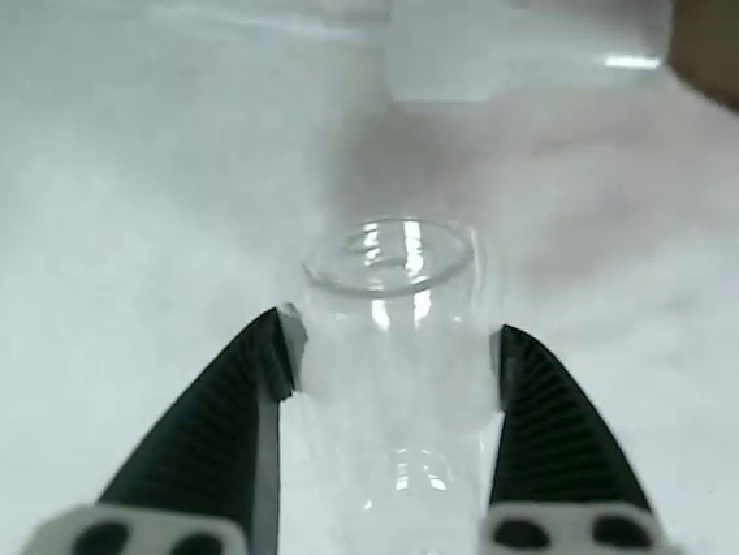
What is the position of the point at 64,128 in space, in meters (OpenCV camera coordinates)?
(-0.073, -0.036, 0.144)

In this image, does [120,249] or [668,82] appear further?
[120,249]

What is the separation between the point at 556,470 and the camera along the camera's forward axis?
0.288 feet

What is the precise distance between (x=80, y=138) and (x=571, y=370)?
13.3cm

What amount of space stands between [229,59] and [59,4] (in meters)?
0.04

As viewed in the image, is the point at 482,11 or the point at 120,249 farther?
the point at 120,249

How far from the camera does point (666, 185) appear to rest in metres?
0.12

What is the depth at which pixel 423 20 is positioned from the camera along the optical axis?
0.12 metres

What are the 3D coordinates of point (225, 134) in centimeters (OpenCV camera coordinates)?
(-3.3, -3.3, 13.6)

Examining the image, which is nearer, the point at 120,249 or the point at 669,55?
the point at 669,55

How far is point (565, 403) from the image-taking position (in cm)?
10.3

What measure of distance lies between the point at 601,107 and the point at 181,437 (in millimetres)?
99

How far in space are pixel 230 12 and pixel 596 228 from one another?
0.296ft

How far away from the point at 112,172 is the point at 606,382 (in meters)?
0.13

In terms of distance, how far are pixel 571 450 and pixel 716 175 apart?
0.07m

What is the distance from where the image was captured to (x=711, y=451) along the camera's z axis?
14.8 cm

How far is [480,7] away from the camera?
0.11 meters

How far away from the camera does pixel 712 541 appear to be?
0.527ft

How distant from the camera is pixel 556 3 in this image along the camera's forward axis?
4.30 inches

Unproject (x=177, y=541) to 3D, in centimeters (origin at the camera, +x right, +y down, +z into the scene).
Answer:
(-2.3, 3.2, 7.4)

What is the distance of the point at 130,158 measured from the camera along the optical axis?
14.4cm
